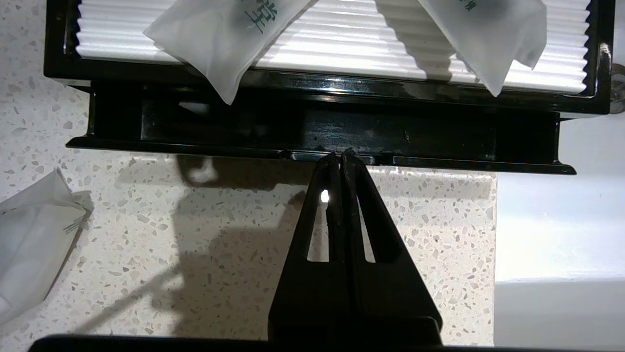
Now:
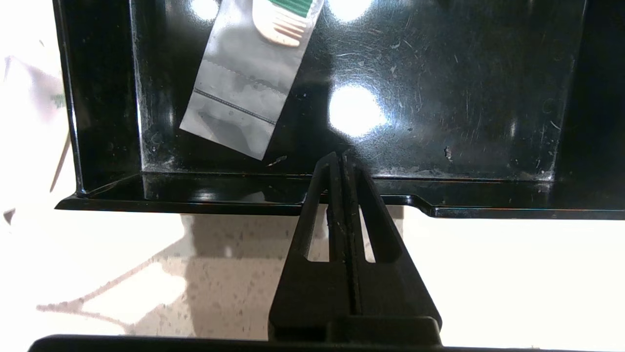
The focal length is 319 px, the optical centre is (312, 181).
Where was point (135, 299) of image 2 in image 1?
out of view
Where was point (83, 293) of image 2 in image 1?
out of view
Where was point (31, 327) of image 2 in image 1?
out of view
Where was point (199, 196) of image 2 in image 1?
on the gripper
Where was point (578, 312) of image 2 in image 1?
out of view
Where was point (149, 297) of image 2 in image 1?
out of view
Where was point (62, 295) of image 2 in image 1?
out of view
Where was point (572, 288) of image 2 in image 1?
out of view
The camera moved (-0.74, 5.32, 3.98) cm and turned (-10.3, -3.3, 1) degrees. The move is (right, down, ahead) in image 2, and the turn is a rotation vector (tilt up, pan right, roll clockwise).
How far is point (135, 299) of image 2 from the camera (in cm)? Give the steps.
In image 1: out of view, so can't triangulate
Depth by eye ≈ 17.1 cm
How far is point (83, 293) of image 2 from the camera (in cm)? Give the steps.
In image 1: out of view, so can't triangulate
Depth by eye ≈ 16.9 cm
